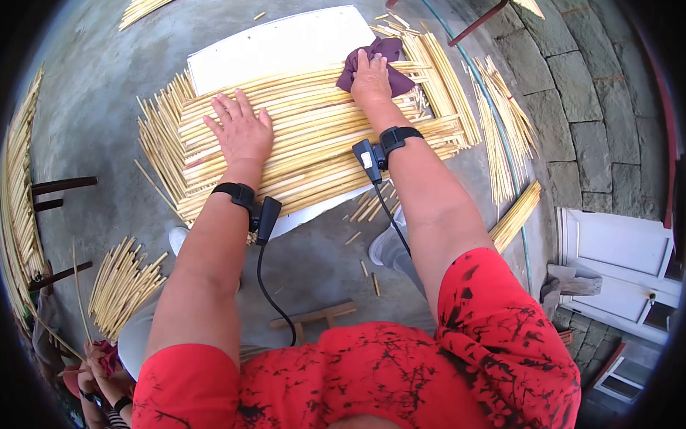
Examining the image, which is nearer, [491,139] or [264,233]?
[264,233]

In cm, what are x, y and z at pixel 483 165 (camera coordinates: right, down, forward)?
(59.2, -20.6, 80.9)

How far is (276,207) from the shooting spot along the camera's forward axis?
33.3cm

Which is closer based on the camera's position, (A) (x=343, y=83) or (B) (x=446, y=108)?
(A) (x=343, y=83)

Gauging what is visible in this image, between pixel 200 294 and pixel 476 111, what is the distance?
1050mm

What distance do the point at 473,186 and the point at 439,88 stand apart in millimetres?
410

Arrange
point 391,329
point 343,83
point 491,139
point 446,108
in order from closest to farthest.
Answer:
point 391,329 < point 343,83 < point 446,108 < point 491,139

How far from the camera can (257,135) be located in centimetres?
32.9

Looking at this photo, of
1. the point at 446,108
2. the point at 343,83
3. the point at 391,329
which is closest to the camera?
the point at 391,329

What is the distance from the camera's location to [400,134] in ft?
0.974

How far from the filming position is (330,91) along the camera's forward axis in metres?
0.387

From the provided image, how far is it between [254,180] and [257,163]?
0.091 feet

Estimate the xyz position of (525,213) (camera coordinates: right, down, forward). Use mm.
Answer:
(910, -2, 866)

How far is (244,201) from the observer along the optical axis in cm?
27.6

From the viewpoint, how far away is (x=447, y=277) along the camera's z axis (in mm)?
201

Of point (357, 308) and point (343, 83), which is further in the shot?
point (357, 308)

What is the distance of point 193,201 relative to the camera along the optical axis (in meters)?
0.330

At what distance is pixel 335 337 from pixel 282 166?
27.5 cm

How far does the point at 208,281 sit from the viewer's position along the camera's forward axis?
18.4cm

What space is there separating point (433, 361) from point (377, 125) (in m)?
0.310

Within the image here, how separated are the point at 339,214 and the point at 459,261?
0.495 m

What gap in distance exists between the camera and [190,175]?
1.074ft

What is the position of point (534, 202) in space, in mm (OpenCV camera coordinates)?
(1033, -62, 896)
